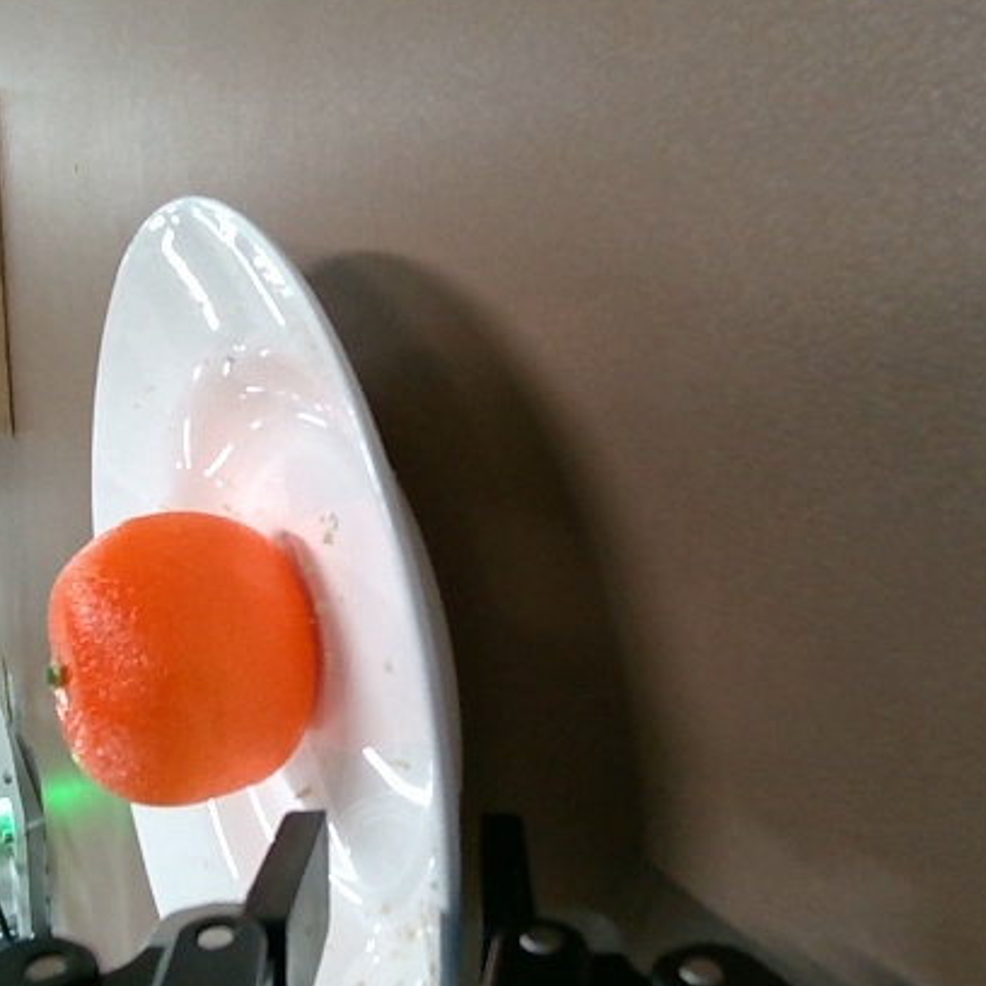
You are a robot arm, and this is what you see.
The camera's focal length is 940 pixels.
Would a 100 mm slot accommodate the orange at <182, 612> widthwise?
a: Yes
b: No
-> a
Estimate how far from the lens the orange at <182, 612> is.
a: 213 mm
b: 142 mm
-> a
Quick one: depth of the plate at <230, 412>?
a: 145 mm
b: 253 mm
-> b
